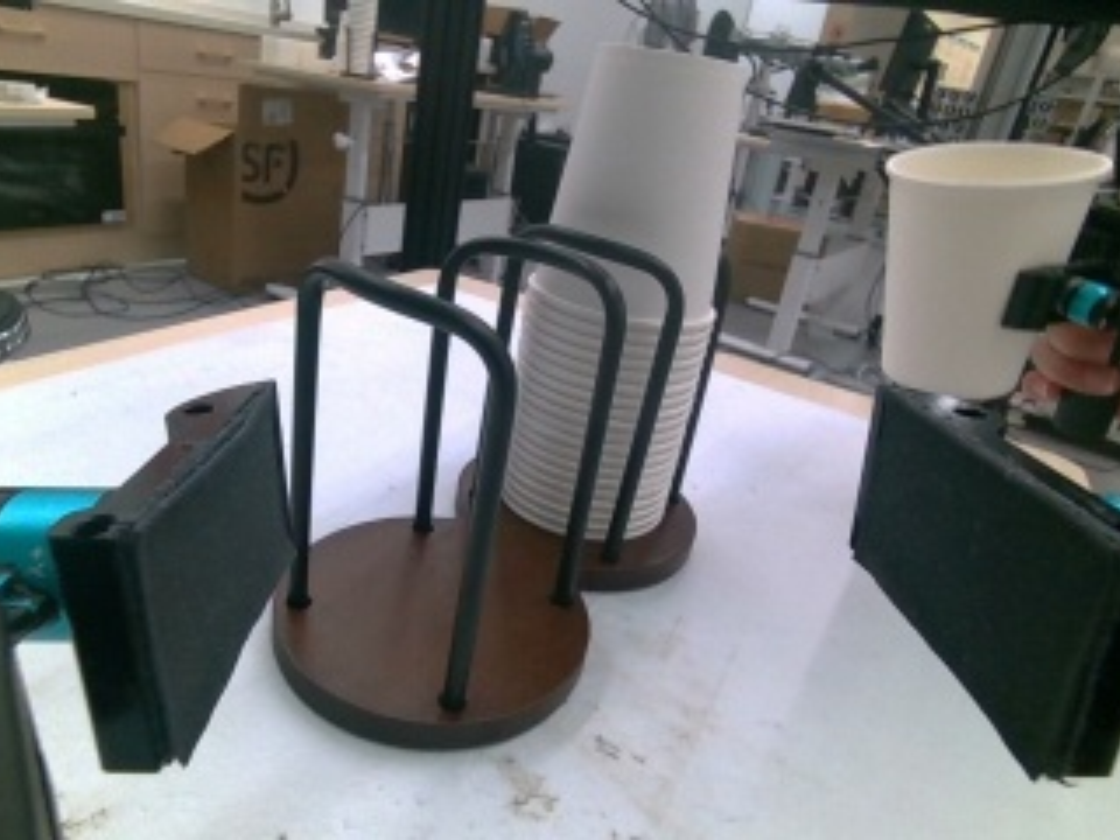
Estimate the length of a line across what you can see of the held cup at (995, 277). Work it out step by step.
Real size ~ 10.6 cm
Edges: (993, 397), (999, 142)
Apparent size = sqrt((999 - 993)**2 + (397 - 142)**2) = 255 px
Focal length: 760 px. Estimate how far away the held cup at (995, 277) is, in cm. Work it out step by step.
Distance from the camera = focal length * real size / apparent size = 760 * 10.6 / 255 = 31.6 cm
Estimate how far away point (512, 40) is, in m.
3.130
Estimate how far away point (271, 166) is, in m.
2.368
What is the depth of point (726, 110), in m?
0.260
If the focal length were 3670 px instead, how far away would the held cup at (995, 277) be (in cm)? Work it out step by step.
Distance from the camera = focal length * real size / apparent size = 3670 * 10.6 / 255 = 152.6 cm
